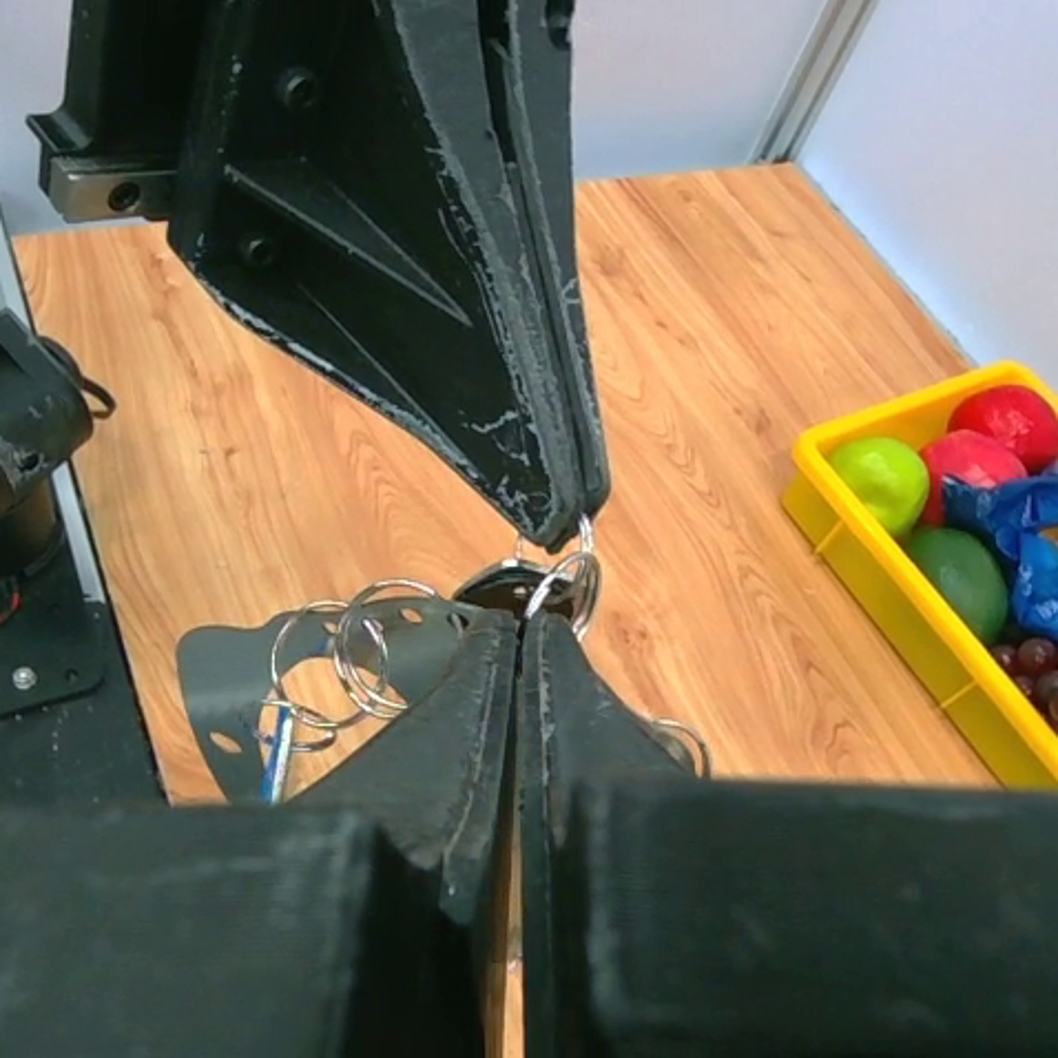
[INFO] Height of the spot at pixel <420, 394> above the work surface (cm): 35.2
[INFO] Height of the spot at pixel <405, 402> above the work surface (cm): 35.0
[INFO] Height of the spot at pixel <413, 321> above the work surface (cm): 36.2
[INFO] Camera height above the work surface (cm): 47.3
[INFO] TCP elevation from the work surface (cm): 34.4
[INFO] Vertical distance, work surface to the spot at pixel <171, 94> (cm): 37.6
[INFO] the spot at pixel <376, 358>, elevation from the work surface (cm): 35.1
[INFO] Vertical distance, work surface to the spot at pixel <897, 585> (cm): 5.0
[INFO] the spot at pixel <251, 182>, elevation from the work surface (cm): 37.3
